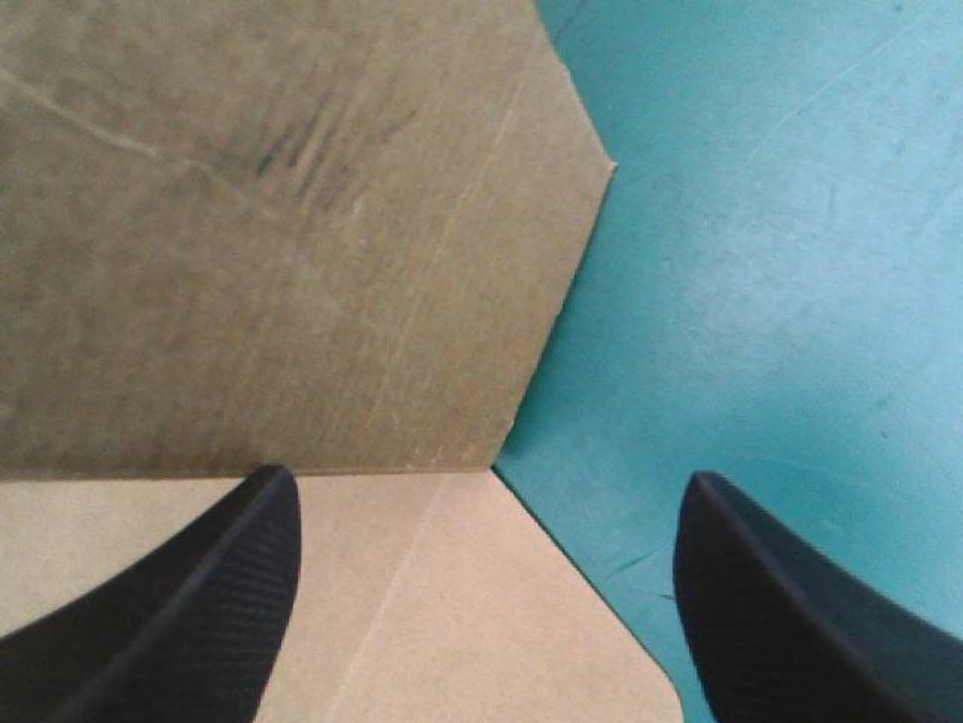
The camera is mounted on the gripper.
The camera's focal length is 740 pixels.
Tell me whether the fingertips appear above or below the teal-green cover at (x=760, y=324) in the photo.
below
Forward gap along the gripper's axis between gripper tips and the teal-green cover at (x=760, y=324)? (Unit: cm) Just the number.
9.8
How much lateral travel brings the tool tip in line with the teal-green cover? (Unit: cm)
7.9 to the right
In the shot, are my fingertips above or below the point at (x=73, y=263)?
below
